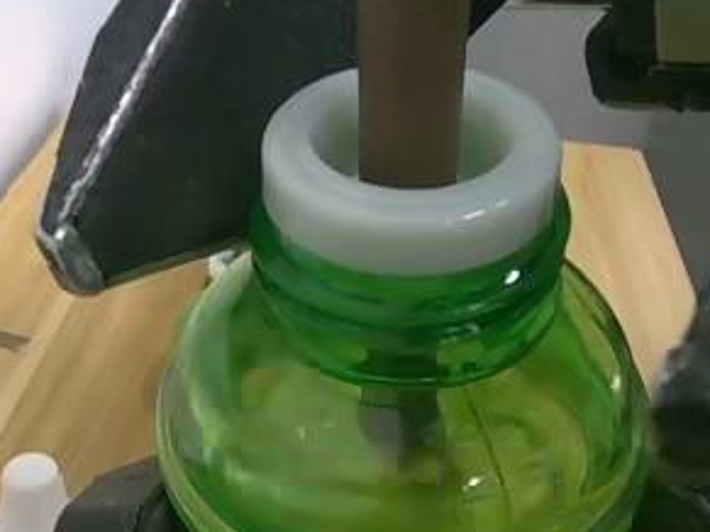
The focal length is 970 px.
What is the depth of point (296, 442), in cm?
7.0
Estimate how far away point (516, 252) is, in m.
0.063
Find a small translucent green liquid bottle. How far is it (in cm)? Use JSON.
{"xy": [391, 530], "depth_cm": 6.9}
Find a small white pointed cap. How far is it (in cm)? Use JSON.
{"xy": [30, 516], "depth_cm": 22.7}
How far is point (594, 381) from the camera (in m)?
0.074
